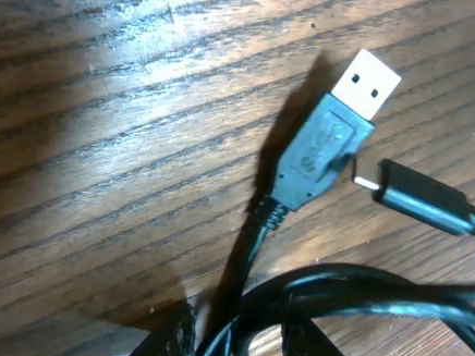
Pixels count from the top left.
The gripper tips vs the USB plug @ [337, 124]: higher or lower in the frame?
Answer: lower
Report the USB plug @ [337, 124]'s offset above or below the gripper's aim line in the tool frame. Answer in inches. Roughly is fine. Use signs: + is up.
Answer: 2
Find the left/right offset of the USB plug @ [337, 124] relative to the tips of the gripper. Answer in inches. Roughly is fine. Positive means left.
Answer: -1
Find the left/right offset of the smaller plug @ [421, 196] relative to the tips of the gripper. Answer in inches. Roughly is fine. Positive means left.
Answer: -2
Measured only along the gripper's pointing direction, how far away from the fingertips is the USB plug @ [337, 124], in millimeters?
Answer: 15
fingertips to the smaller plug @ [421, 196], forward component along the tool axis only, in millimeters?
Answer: 19
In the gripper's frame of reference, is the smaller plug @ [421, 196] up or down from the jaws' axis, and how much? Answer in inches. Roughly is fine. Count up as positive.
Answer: 1
